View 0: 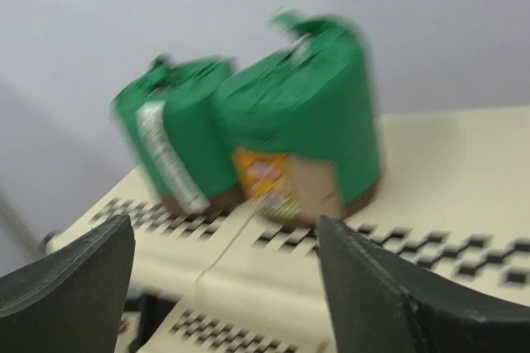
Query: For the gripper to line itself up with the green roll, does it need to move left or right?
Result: left
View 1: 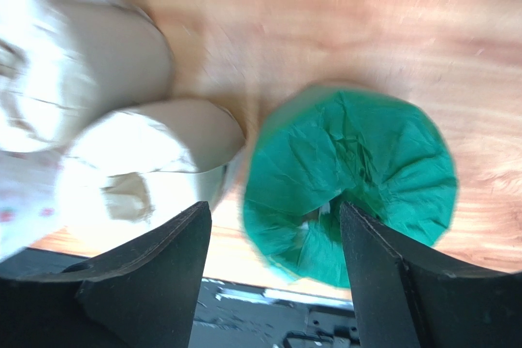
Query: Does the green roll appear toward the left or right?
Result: right
